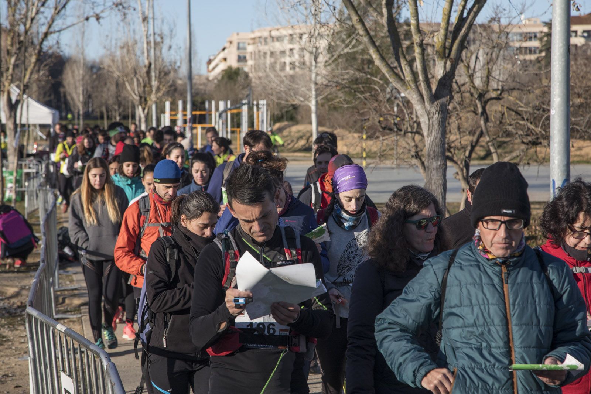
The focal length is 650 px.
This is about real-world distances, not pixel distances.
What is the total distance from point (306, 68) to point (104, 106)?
4636 cm

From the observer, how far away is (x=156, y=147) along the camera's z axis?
13312mm

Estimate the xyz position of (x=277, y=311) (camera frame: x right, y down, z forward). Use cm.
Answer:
(-8, 49, 277)

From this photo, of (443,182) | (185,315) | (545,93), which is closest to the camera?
(185,315)

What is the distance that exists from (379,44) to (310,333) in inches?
636

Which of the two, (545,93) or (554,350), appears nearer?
(554,350)

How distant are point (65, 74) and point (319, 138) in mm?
62206

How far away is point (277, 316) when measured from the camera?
278 centimetres

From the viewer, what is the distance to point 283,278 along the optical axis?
2.63m

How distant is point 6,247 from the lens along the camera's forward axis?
1034cm

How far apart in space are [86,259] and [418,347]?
16.6 ft

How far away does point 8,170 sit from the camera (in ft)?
64.3

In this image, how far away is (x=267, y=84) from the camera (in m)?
31.6

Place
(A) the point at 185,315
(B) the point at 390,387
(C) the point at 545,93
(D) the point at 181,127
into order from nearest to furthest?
(B) the point at 390,387 → (A) the point at 185,315 → (C) the point at 545,93 → (D) the point at 181,127

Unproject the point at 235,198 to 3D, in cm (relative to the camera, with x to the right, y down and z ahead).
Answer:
(-29, 1, 308)

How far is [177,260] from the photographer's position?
160 inches

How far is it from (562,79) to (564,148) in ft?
2.05

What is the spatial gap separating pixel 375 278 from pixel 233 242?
0.68 metres

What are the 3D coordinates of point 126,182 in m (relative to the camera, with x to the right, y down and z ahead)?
(-2.01, -0.18, 7.73)

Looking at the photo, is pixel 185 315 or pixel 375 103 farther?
pixel 375 103

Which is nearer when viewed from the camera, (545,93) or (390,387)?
(390,387)

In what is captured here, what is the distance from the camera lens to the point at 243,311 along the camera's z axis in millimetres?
2844

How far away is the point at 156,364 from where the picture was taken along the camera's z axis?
13.2 ft
